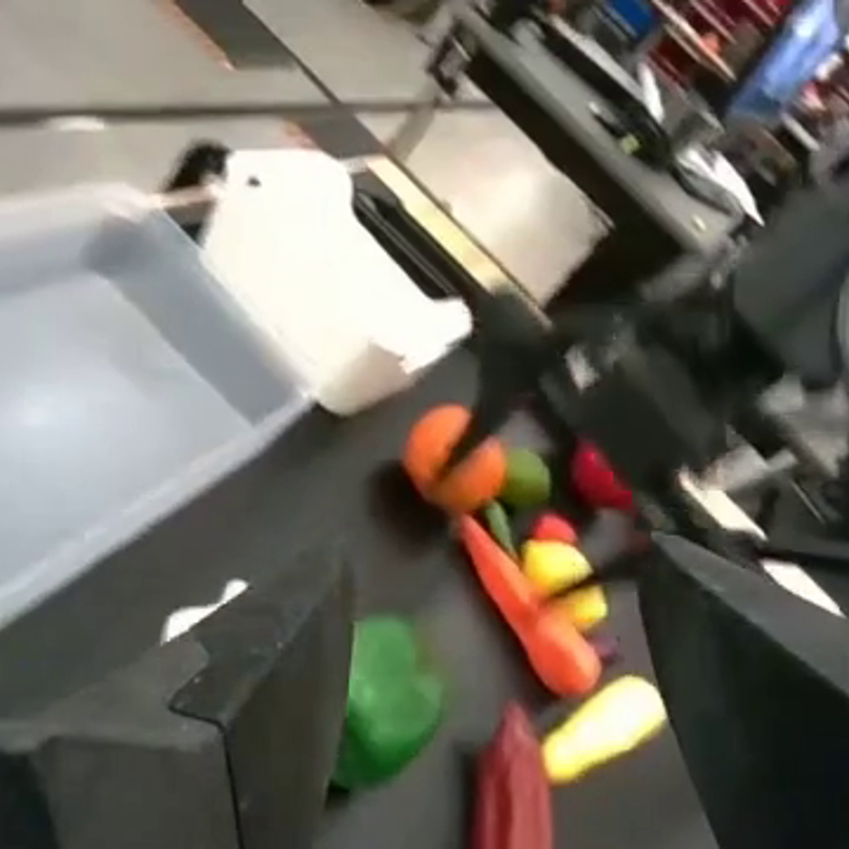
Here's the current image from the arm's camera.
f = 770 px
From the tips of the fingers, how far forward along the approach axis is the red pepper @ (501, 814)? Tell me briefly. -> 21.8cm from the fingertips.
